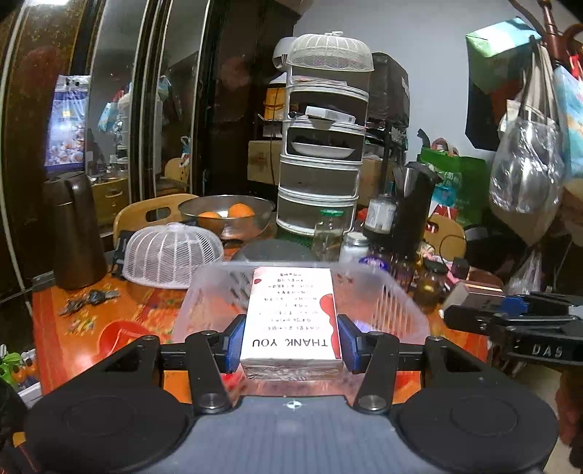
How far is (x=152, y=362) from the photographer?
0.074 m

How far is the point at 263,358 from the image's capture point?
116 millimetres

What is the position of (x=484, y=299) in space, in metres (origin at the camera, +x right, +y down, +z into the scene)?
(0.149, 0.032, 0.170)

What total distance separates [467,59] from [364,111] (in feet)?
2.927

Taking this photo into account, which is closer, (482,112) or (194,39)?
(482,112)

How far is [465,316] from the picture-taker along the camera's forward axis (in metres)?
0.167

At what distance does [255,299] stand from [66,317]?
501 mm

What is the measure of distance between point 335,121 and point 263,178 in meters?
0.809

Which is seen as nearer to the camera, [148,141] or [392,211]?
[392,211]

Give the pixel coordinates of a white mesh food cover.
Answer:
[171,255]

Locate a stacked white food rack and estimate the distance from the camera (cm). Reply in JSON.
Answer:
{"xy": [321, 145], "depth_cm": 64.4}

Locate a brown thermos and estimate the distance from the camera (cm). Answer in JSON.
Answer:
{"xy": [73, 233], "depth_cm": 44.5}

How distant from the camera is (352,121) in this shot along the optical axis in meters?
0.630

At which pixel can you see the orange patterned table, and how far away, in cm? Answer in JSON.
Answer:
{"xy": [73, 321], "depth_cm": 38.8}

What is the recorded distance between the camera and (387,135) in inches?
39.26

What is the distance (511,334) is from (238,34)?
1.556 metres

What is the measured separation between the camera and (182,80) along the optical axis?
3.129 ft

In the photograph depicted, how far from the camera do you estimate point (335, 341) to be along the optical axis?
0.124 m

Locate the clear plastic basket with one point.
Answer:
[204, 288]

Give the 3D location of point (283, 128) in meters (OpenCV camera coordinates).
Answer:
(-0.022, -0.352, 0.679)

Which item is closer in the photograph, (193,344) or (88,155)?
(193,344)

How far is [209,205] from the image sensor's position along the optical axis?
2.873ft

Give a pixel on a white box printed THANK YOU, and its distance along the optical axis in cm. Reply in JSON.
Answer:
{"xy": [292, 314], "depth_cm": 13.8}
